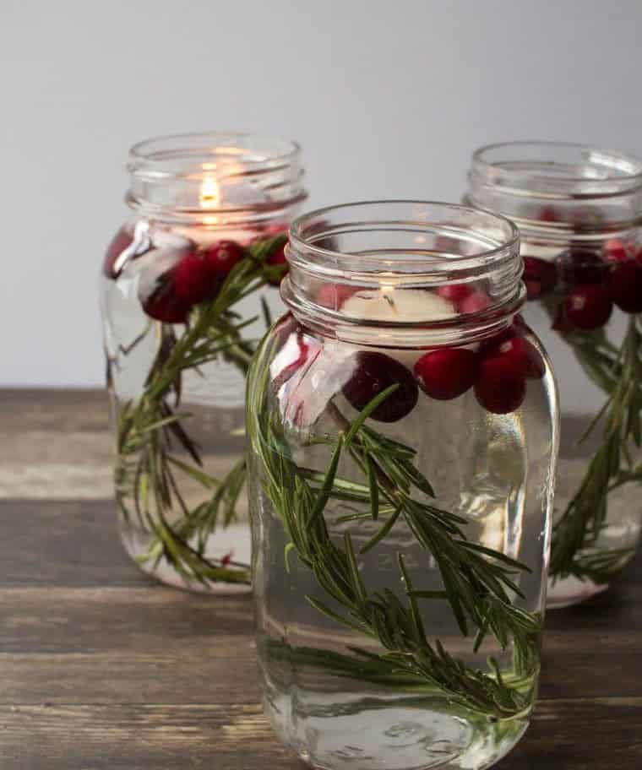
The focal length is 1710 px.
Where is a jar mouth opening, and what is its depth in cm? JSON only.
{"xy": [402, 239], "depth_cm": 54.0}
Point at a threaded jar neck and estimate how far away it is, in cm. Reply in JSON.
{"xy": [403, 272], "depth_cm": 49.6}
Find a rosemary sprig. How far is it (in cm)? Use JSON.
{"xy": [384, 607], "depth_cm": 51.2}
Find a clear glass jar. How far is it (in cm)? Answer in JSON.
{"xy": [192, 343], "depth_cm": 60.9}
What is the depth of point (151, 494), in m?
0.644
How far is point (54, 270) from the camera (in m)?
0.851
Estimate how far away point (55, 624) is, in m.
0.619
